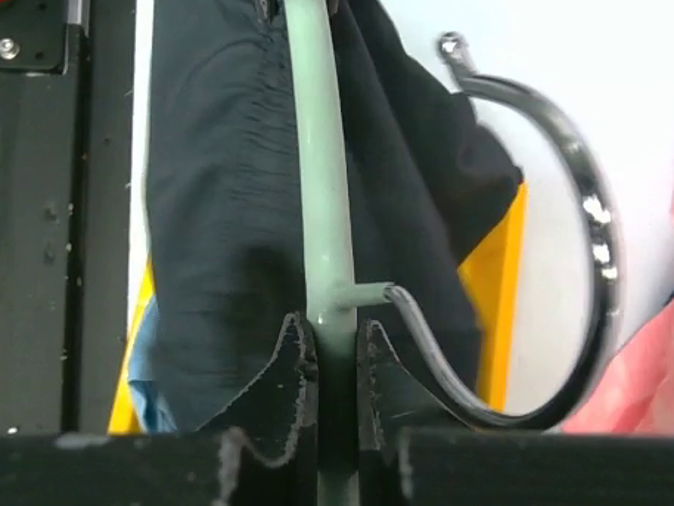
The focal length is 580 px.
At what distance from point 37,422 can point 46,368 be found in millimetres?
37

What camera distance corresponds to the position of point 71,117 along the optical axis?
435mm

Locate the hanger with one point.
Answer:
[311, 99]

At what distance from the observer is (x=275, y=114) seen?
0.706 ft

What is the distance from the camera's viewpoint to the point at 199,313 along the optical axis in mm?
214

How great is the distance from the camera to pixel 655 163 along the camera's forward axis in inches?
19.88

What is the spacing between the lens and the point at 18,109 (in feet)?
1.40

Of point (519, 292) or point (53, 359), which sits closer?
point (53, 359)

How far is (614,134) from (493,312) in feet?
0.74

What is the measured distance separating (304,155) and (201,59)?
11.6 cm

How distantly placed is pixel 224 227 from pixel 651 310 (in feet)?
1.33

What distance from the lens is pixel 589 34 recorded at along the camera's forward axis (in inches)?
20.49

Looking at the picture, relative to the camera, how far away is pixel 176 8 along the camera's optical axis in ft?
0.80

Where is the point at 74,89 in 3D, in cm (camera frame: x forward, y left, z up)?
(43.9, 19.8, 12.4)

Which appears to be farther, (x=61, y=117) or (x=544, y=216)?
(x=544, y=216)

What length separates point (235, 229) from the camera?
0.21 metres

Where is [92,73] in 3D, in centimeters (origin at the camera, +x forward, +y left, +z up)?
(45.1, 19.0, 14.0)

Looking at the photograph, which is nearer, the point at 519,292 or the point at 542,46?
the point at 519,292
